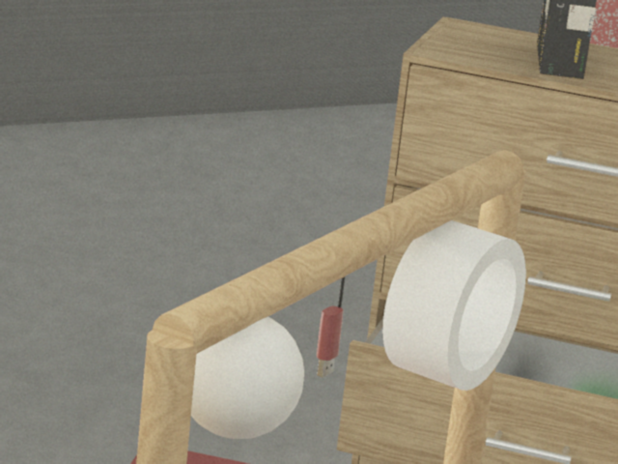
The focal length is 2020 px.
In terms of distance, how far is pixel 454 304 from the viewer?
4.161 feet

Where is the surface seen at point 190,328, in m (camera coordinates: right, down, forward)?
(-0.062, 0.051, 1.068)

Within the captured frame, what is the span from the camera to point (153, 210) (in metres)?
4.329

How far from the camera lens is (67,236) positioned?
4137mm

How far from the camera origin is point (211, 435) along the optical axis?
11.080ft

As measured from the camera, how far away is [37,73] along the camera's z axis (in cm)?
473.1

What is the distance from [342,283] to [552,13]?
54.42 inches

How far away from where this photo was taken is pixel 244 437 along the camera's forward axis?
113.6cm

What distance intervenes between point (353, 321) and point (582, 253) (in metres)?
1.327

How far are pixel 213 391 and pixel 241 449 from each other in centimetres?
224.7

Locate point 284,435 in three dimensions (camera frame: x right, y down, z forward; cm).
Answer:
(-4.1, 34.2, 340.6)

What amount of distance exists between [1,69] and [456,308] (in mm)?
3535

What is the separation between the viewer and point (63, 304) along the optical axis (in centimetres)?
381.7

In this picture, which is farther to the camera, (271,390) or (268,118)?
(268,118)

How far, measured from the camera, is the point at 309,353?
12.228ft

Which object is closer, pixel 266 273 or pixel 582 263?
pixel 266 273

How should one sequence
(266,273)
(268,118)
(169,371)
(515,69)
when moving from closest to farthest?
1. (169,371)
2. (266,273)
3. (515,69)
4. (268,118)
